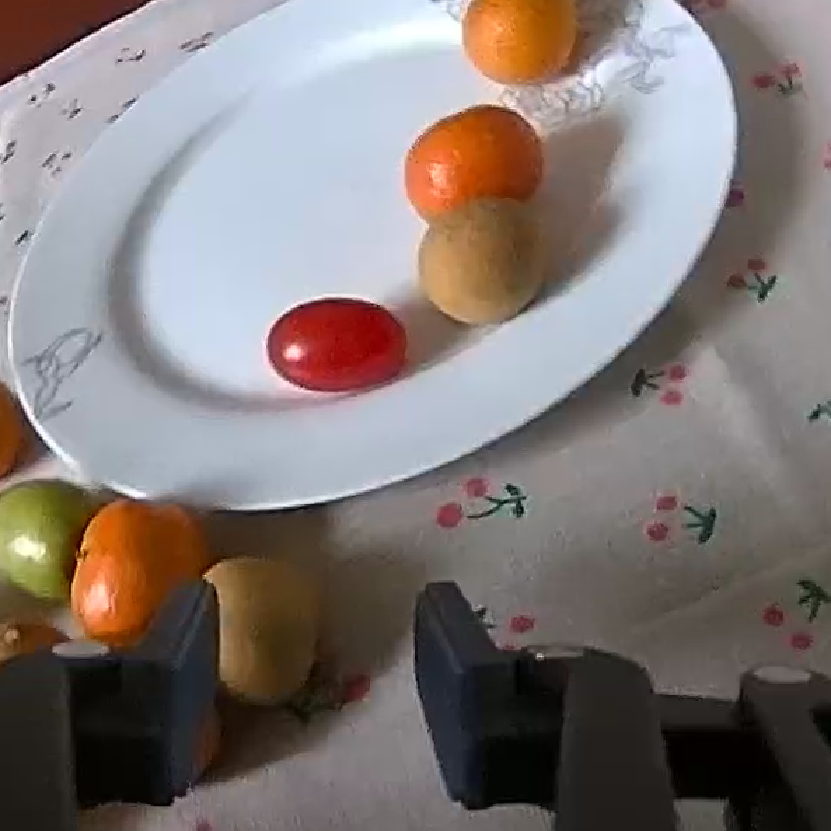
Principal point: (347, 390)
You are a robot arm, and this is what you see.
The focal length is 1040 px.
Question: In the camera's frame, with x right, y forward, z up, what is the (x, y, z) position of the kiwi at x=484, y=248 in centimetres?
Answer: 3.6, 21.5, 2.3

